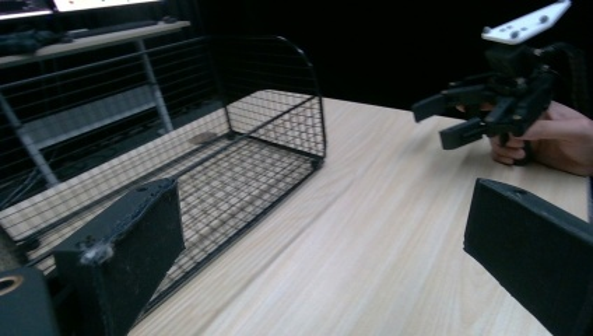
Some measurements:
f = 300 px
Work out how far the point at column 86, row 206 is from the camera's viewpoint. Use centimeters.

About 39.3 centimeters.

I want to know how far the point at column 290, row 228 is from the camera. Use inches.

About 12.9 inches.

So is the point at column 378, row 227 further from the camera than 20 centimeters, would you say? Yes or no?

Yes.

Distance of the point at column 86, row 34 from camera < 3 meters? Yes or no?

Yes.

